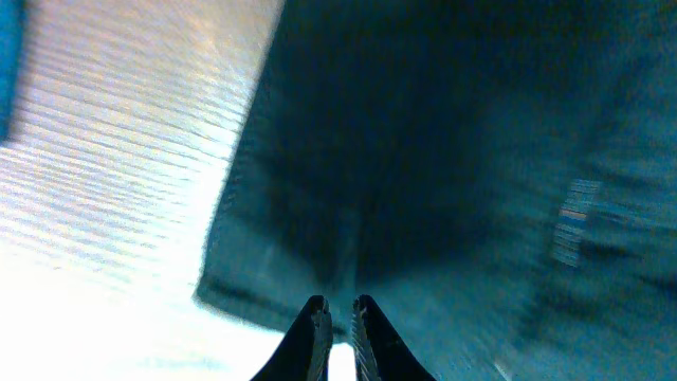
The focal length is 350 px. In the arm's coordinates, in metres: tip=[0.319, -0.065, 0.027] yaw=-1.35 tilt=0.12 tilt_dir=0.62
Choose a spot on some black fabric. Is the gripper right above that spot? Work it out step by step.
Black fabric: at (440, 106)
Spot straight below the gripper: (343, 244)
Error right in the image ~ 0.031 m
Error up in the image ~ 0.052 m
Image right, in the arm's axes = (cos(yaw), sin(yaw)) = (cos(-1.35), sin(-1.35)) = (0.219, -0.976)
Image up, in the arm's axes = (-sin(yaw), cos(yaw)) = (0.976, 0.219)
Move = error right * image right + error up * image up = 0.031 * (0.219, -0.976) + 0.052 * (0.976, 0.219) = (0.058, -0.019) m
Goal = tip + move = (0.319, -0.065) + (0.058, -0.019) = (0.377, -0.084) m
Distance to move = sqrt(0.058**2 + (-0.019)**2) = 0.061 m
Lined up (within 0.02 m)? 0.061 >= 0.02, so no
